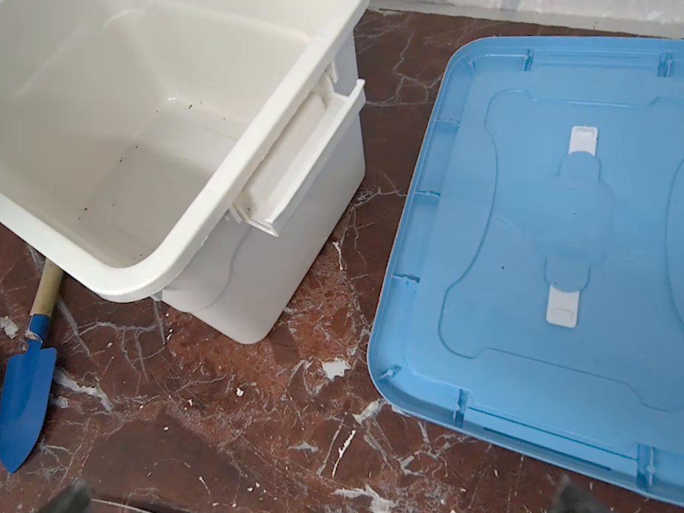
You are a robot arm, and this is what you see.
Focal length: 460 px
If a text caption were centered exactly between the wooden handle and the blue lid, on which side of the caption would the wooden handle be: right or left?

left

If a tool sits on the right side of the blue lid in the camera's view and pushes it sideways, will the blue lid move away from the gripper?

no

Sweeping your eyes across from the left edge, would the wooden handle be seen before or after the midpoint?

before

